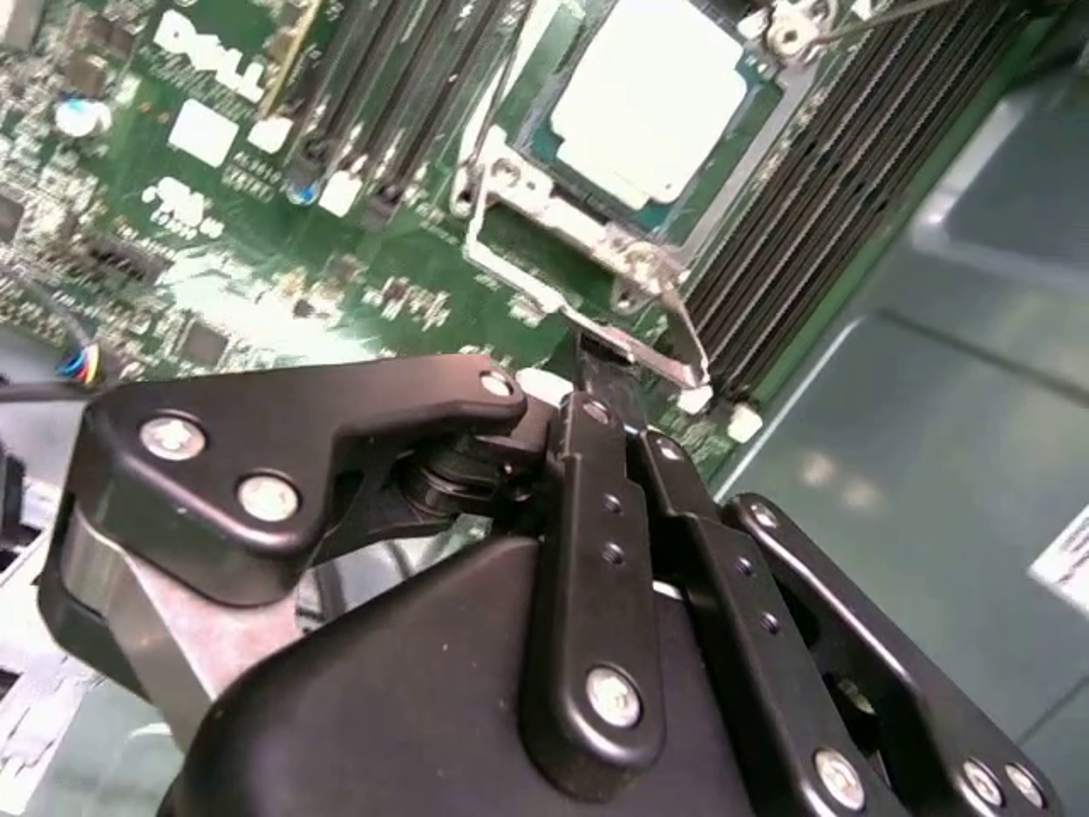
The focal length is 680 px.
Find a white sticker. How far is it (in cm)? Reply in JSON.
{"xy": [206, 135], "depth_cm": 17.3}
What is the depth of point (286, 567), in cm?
6.9
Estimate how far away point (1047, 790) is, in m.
0.09
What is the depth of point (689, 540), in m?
0.10
